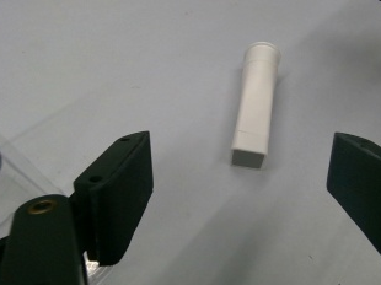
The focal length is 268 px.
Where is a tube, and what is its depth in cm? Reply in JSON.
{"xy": [255, 117], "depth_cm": 15.6}
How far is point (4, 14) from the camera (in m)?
0.231
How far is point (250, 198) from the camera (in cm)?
14.9
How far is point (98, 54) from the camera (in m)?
0.209
